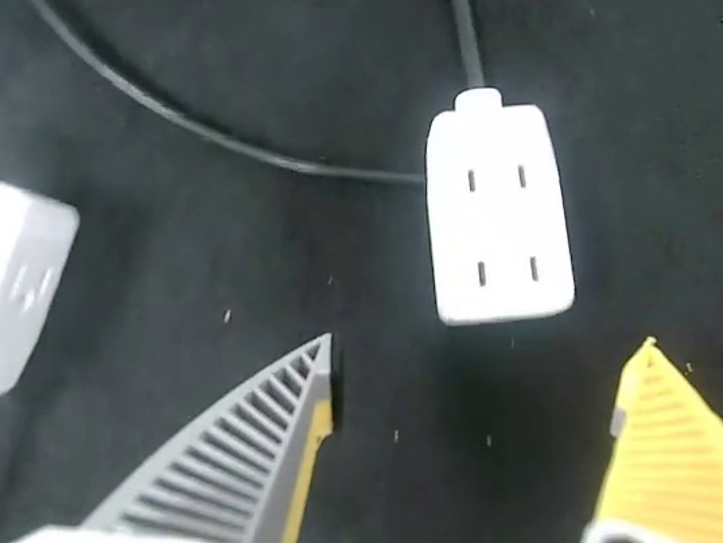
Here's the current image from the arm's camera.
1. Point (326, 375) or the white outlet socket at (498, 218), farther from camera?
The white outlet socket at (498, 218).
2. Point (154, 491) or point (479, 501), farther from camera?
Point (479, 501).
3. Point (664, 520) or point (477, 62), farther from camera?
Point (477, 62).
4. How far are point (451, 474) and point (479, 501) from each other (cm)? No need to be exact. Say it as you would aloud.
One centimetre.
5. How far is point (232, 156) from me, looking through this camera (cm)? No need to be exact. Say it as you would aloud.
Seventeen centimetres.
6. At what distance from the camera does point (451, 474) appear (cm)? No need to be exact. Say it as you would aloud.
Sixteen centimetres.
